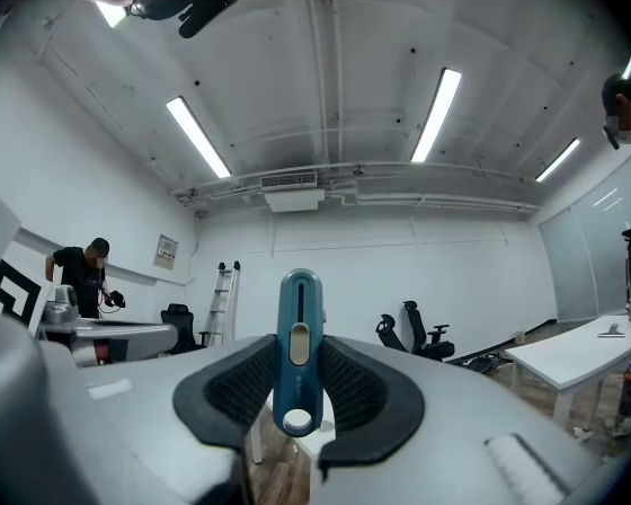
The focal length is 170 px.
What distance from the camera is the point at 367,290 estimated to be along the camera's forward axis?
12383 millimetres

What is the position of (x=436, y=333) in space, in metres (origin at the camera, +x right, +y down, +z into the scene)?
(7.398, 4.684, 9.055)

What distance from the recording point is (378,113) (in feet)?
31.300

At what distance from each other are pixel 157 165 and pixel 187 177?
3.048 metres

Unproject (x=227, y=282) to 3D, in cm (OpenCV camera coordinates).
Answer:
(-732.0, 247.0, 1323.9)

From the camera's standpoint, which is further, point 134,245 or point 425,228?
point 425,228

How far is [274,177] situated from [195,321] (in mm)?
13232

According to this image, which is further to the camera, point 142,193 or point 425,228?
point 425,228

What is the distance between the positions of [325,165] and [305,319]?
11.053 metres

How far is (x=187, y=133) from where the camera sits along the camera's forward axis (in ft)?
21.270

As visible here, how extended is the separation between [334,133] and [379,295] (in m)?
11.582

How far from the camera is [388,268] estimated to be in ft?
42.012

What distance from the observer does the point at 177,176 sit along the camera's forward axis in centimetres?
1076.7

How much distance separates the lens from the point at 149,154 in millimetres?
8679

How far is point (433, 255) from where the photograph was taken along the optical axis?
12857mm

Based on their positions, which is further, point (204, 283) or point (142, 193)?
point (204, 283)

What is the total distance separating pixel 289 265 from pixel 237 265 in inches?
169.32

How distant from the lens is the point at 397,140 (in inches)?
447.44

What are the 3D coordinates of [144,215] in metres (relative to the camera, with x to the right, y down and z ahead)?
(-12.499, -2.949, 9.329)

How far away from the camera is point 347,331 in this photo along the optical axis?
11.470m

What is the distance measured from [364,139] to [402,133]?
279.5 cm
